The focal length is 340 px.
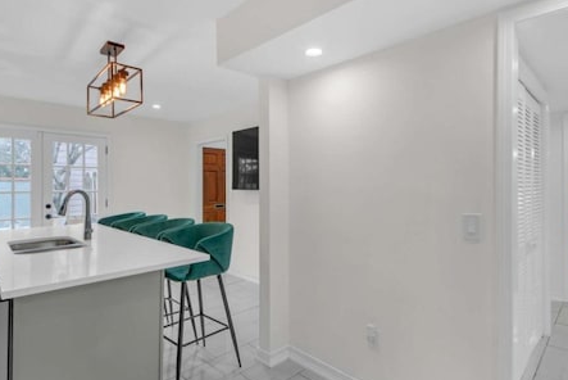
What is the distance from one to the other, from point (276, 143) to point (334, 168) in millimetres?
521

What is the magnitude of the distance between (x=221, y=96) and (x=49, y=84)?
71.3 inches

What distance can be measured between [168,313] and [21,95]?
3234mm

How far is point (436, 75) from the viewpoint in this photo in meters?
1.78

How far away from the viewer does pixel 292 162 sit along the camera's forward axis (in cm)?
260

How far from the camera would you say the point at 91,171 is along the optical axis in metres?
4.83

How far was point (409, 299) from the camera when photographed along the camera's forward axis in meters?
1.91

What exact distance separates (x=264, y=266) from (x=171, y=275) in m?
0.68

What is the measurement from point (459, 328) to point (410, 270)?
365 millimetres

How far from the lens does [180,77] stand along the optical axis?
3415 mm

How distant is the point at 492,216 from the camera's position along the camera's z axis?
1589 millimetres

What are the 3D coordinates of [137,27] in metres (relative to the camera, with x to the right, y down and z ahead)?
(-1.00, -1.12, 2.35)

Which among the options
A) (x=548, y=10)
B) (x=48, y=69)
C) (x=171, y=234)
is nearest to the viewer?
(x=548, y=10)

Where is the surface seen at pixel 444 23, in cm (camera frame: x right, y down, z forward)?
(82, -84, 169)

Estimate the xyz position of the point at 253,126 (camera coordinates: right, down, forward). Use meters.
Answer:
(-0.40, -0.83, 4.43)

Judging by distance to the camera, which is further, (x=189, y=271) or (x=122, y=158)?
(x=122, y=158)

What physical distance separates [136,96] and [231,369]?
3249 millimetres

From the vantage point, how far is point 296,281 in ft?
8.48

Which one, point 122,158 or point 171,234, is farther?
point 122,158

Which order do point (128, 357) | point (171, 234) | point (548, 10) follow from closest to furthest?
point (548, 10) < point (128, 357) < point (171, 234)

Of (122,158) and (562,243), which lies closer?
(562,243)

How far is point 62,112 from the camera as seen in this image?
4.57 m

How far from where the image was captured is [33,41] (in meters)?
2.58
